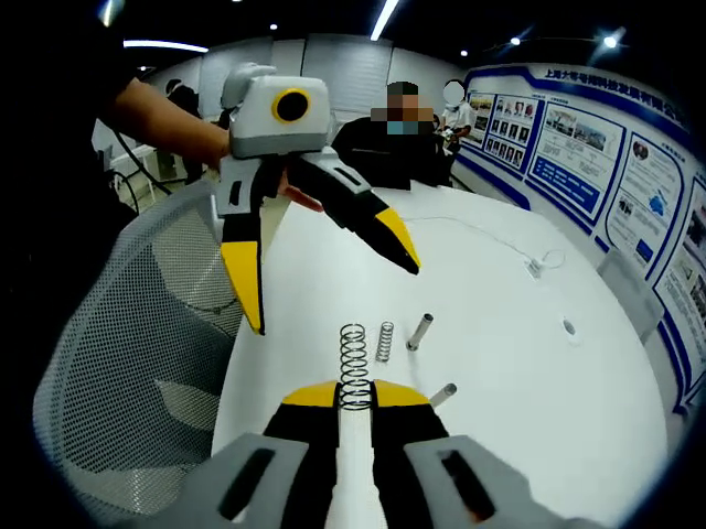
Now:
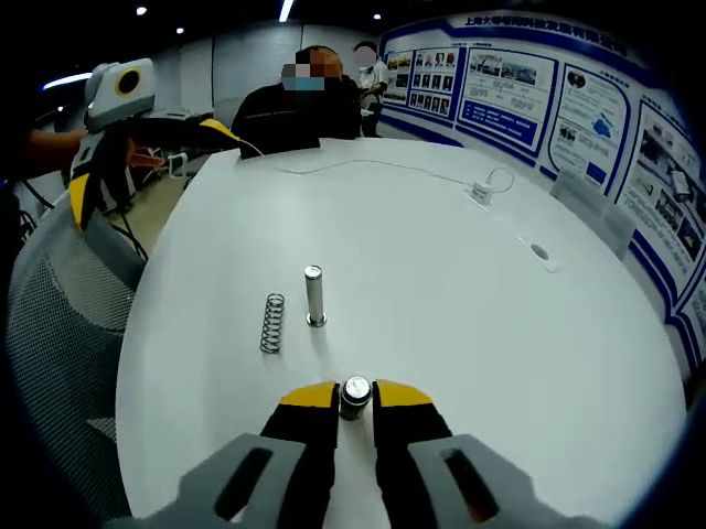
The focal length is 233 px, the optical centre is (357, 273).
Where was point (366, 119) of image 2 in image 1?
[445, 159]
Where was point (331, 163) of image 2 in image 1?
[419, 215]
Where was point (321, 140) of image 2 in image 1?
[412, 182]
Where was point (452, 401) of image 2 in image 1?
[482, 416]
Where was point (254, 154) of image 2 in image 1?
hidden
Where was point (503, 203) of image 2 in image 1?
[551, 279]
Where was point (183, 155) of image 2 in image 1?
hidden
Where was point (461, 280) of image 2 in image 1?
[505, 339]
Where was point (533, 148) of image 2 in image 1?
[592, 216]
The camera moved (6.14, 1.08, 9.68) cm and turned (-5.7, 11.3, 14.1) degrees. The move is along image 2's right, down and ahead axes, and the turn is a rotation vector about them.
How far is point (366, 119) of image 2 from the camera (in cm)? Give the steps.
In image 1: (445, 159)
Lens distortion: too large to triangulate
Depth ≈ 204.7 cm
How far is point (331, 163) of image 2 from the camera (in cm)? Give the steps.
In image 1: (419, 215)
Lens distortion: too large to triangulate
Depth ≈ 48.4 cm
